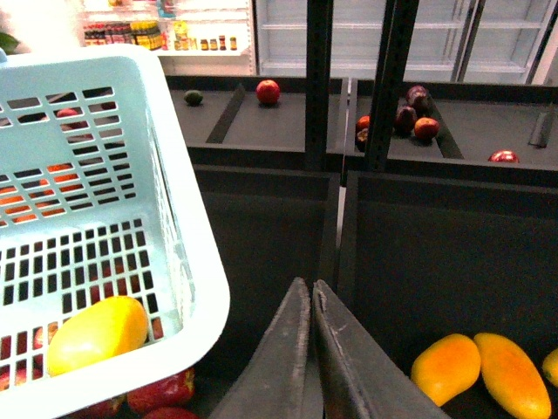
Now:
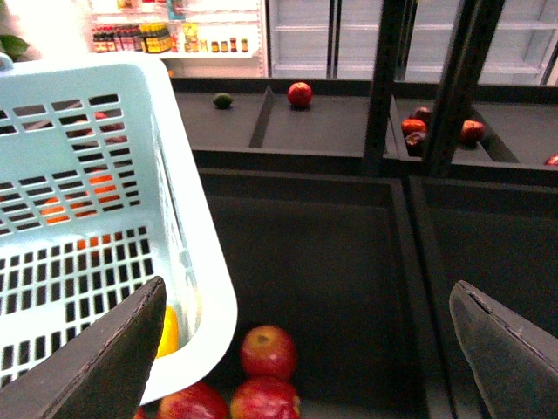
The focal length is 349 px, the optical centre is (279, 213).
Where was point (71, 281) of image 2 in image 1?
[67, 273]
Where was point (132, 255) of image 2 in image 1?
[127, 247]
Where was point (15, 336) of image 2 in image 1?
[12, 327]
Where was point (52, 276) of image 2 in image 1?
[48, 268]
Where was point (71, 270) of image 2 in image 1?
[68, 262]
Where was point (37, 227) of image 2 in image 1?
[33, 220]
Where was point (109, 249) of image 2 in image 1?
[105, 241]
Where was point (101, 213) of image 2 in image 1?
[96, 206]
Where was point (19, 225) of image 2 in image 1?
[15, 218]
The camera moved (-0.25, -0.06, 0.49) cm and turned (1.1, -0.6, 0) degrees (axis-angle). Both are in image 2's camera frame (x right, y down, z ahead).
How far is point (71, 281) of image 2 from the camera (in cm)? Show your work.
Match in image 1: (67, 273)
Lens distortion: small
With the camera's turn undone = (67, 273) rotated by (-1.1, 0.6, 0) degrees = (71, 280)
Parallax in y = 280 − 281 = -1 px, too small to triangulate
Depth ≈ 37.3 cm
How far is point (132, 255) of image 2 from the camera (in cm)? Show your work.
Match in image 1: (127, 247)
Lens distortion: small
With the camera's turn undone = (127, 247) rotated by (-1.1, 0.6, 0) degrees = (131, 254)
Parallax in x = 131 − 132 = -1 px, too small to triangulate
Depth ≈ 39.9 cm
